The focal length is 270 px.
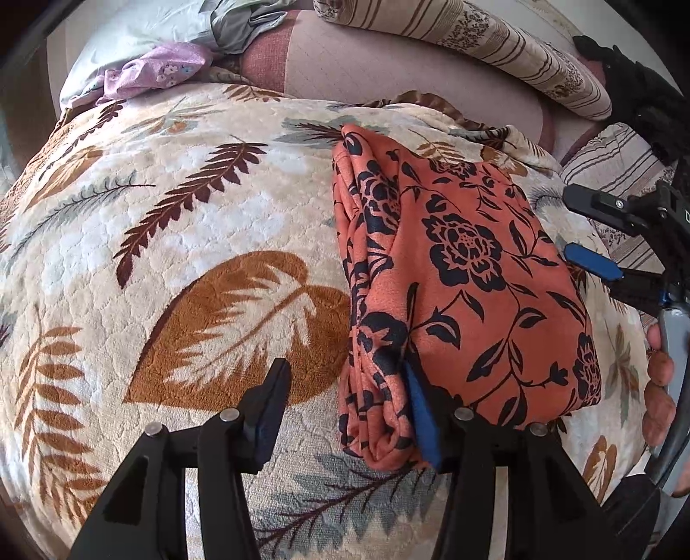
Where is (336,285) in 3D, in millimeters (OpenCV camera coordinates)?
(-5, -8, 185)

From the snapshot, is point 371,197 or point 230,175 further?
point 230,175

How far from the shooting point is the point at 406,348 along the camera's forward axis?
4.51 inches

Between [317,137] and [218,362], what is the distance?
0.29 metres

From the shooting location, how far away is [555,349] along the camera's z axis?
0.458 feet

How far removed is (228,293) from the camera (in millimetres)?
167

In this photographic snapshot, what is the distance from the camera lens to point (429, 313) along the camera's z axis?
0.451ft

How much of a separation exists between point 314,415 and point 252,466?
7.7cm

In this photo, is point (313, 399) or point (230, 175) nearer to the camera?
point (313, 399)

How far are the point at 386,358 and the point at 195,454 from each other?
0.08m

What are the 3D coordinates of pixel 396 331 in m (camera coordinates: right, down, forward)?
(0.024, 0.015, 0.116)

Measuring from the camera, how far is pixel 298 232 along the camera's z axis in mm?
203

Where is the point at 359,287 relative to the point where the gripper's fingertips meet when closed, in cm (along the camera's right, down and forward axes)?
(0.8, -4.0, 0.6)

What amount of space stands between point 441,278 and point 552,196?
19.21 inches

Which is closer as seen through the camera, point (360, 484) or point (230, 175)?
point (360, 484)

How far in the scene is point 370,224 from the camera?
14.8 centimetres

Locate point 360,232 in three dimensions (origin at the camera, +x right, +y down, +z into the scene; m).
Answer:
(0.010, -0.038, 0.155)

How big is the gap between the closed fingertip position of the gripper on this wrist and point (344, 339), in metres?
0.04

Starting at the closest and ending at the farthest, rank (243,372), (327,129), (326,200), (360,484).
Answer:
(360,484)
(243,372)
(326,200)
(327,129)

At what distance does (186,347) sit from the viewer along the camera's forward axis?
0.464 feet

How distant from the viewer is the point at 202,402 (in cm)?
12.7

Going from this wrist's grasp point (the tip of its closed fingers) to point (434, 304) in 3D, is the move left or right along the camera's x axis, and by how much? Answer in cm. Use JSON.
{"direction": "right", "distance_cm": 5.0}

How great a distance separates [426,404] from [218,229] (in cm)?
19.2

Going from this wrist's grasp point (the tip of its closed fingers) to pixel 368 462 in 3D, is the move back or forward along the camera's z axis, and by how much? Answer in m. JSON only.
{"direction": "back", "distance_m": 0.034}

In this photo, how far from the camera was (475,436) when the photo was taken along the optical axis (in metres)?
0.06

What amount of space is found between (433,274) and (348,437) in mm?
103

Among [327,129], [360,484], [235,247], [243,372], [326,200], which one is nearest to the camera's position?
[360,484]
